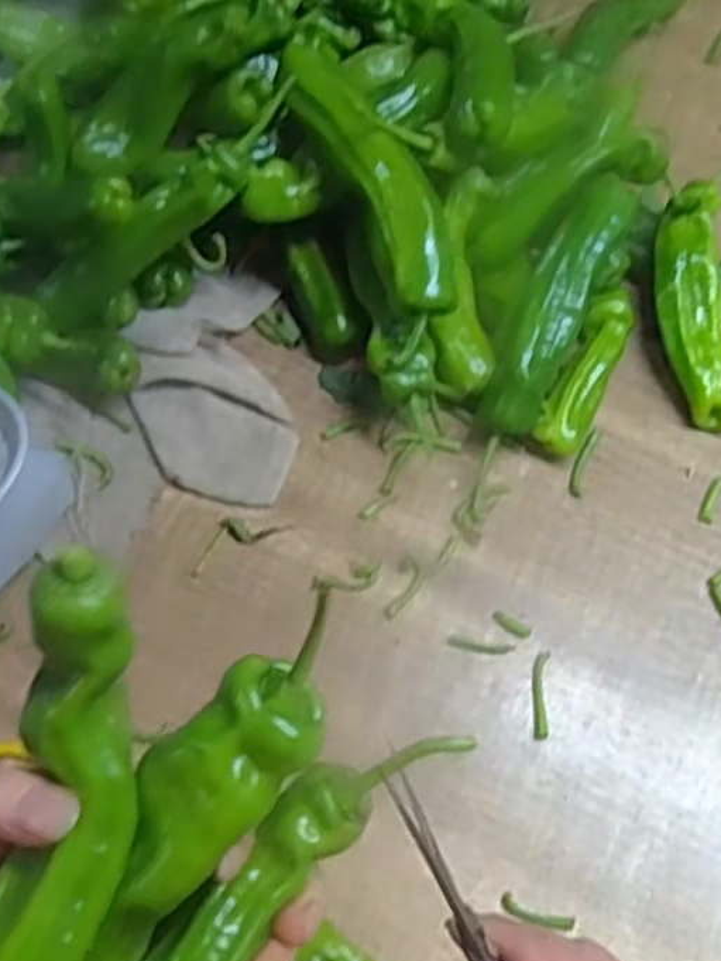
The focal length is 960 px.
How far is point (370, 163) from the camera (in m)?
0.54
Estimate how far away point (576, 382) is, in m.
0.59
